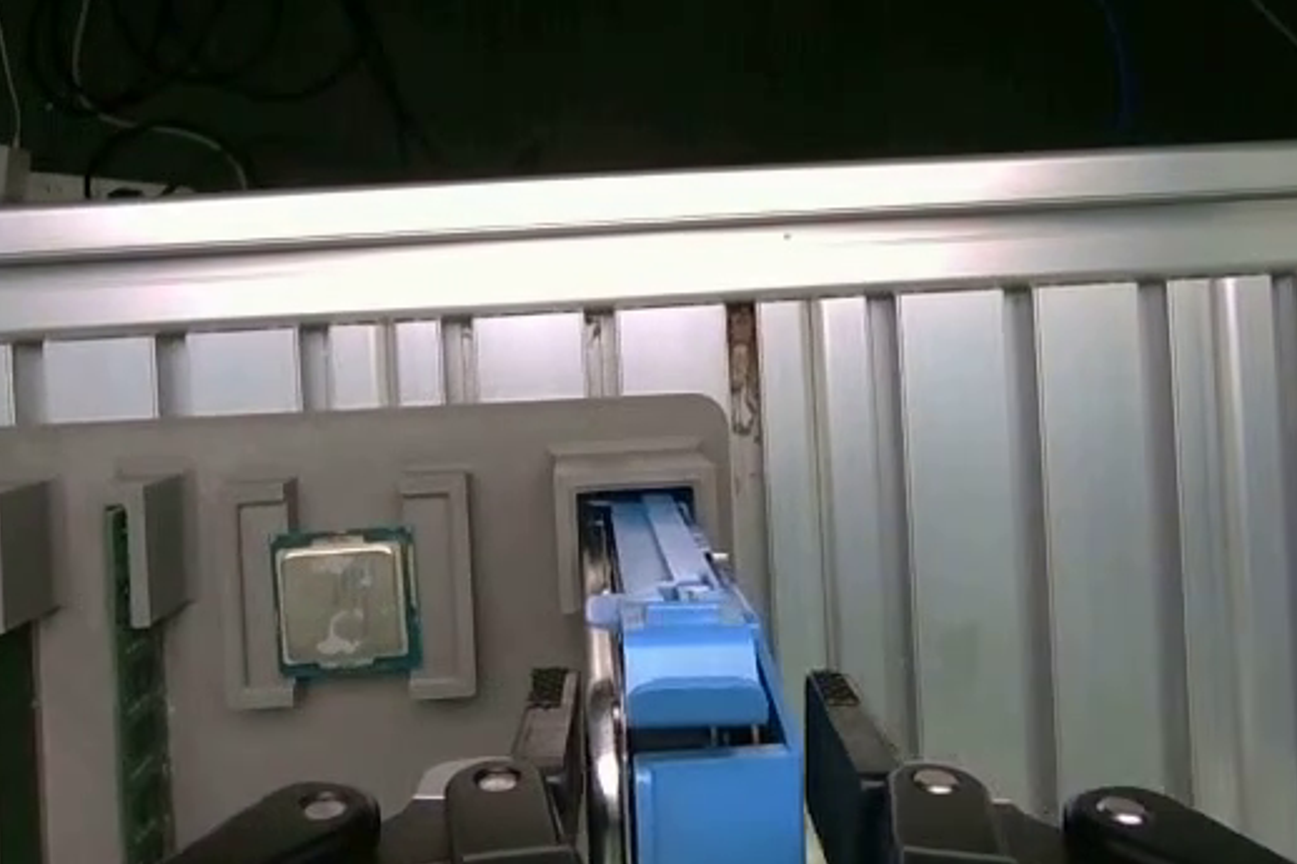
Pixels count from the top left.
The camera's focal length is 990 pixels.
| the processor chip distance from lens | 25.5 centimeters |
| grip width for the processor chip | 3.6 centimeters |
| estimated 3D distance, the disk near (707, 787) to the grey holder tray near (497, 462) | 15.9 centimeters |
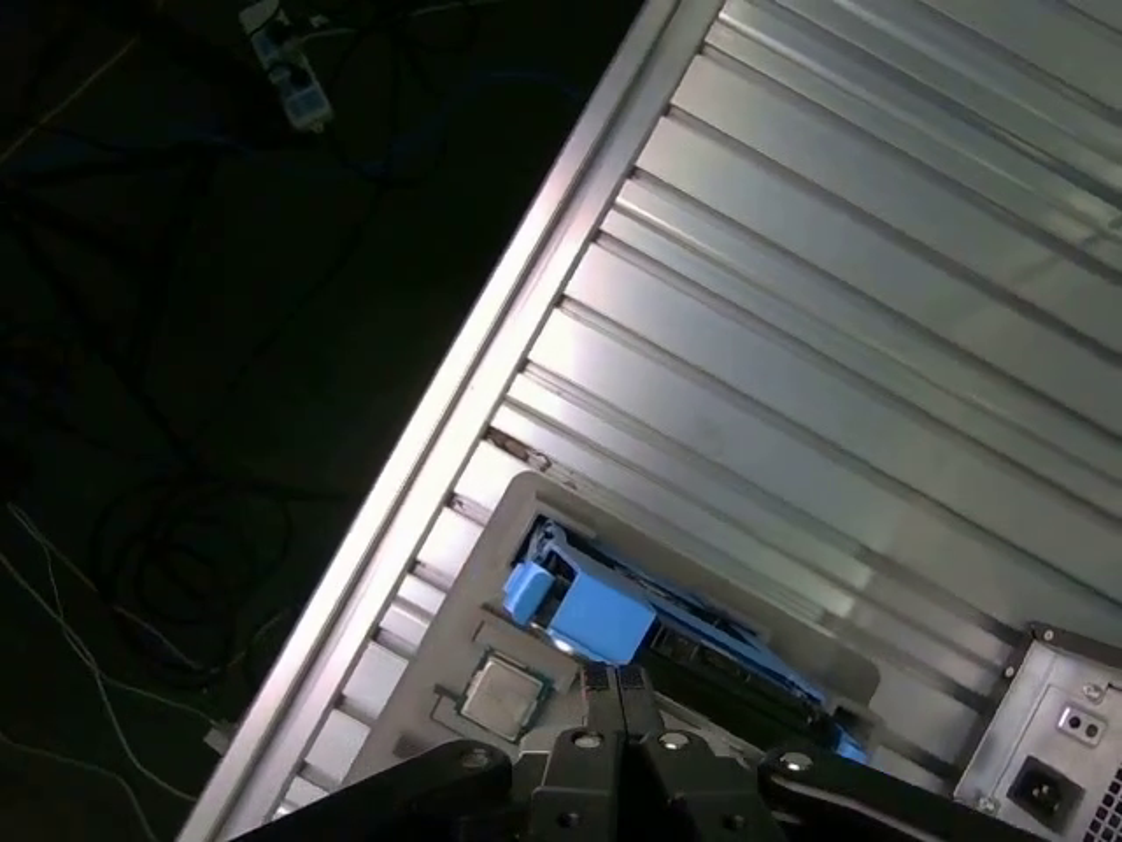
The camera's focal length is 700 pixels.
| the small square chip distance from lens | 34.0 centimeters |
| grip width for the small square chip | 3.5 centimeters |
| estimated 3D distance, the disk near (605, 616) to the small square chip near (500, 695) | 16.1 centimeters |
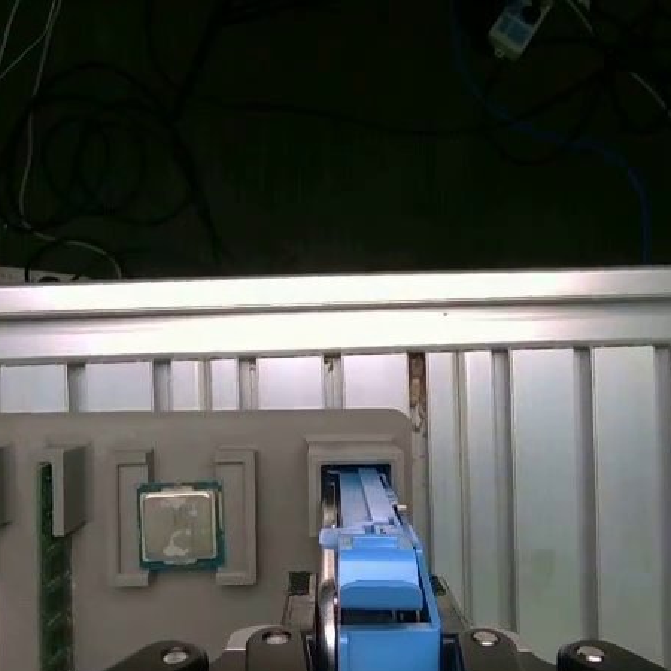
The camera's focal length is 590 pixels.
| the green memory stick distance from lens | 24.8 centimeters |
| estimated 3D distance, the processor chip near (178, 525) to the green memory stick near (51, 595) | 6.0 centimeters |
